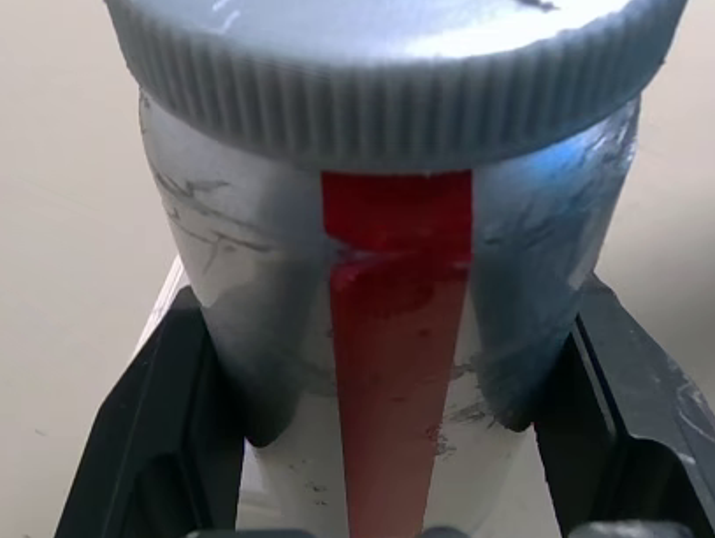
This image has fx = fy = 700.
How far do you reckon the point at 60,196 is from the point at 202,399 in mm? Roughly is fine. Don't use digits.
Two hundred ninety millimetres

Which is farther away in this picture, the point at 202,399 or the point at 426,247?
The point at 202,399

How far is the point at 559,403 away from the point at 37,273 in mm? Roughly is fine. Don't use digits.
Two hundred seventy-five millimetres

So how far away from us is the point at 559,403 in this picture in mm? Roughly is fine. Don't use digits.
Ninety-seven millimetres

